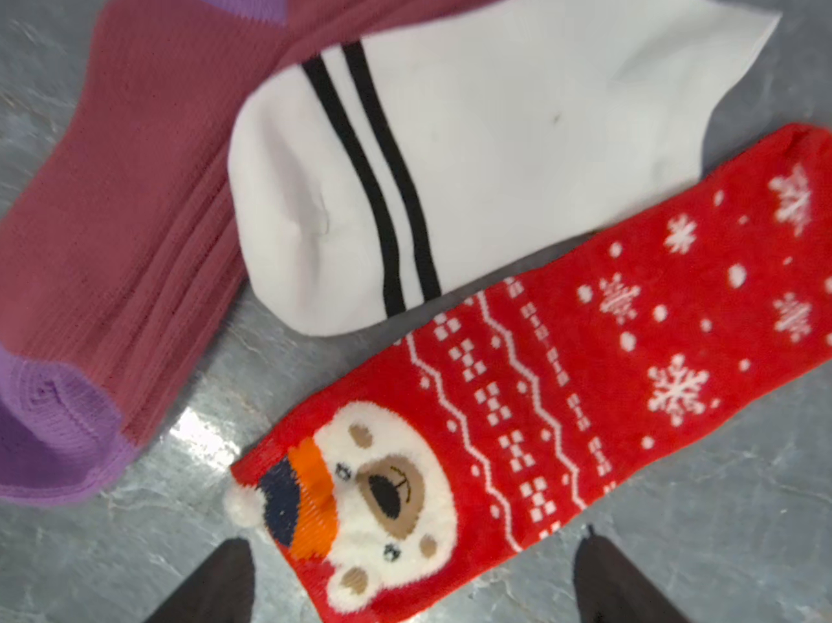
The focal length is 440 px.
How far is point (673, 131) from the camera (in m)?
0.156
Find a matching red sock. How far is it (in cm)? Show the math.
Pixel: (585, 364)
Opposite edges: (507, 278), (628, 479)
Size in pixels = √((628 − 507)² + (479 − 278)²) = 235 px
True size ≈ 8.2 cm
Depth = focal length × true size / size in pixels = 440 × 8.2 / 235 = 15.4 cm
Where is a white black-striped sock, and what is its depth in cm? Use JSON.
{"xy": [450, 157], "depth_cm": 14.9}
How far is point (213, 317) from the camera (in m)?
0.135
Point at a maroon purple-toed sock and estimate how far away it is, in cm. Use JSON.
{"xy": [128, 216], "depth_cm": 13.1}
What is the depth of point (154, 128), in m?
0.129
